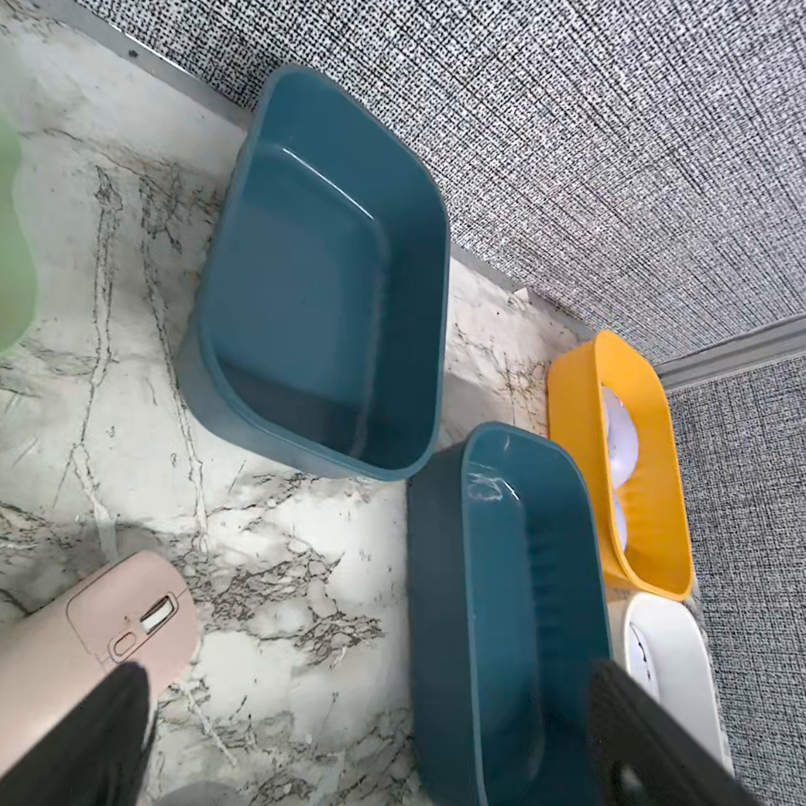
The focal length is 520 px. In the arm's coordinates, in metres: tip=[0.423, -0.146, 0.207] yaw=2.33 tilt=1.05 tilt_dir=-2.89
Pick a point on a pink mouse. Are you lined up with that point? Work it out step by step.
Pink mouse: pixel (13, 680)
Where the gripper would land, going straight down: (99, 651)
Error right in the image ≈ -0.027 m
Error up in the image ≈ -0.008 m
Image right, in the arm's axes = (cos(yaw), sin(yaw)) = (cos(2.33), sin(2.33)) = (-0.688, 0.725)
Image up, in the arm's axes = (-sin(yaw), cos(yaw)) = (-0.725, -0.688)
Move = error right × image right + error up × image up = -0.027 × (-0.688, 0.725) + (-0.008) × (-0.725, -0.688) = (0.024, -0.014) m
New position = tip + move = (0.423, -0.146) + (0.024, -0.014) = (0.447, -0.160) m
Length of the move = √(0.024² + (-0.014)²) = 0.028 m
Lined up (within 0.02 m)? 0.028 ≥ 0.02, so no
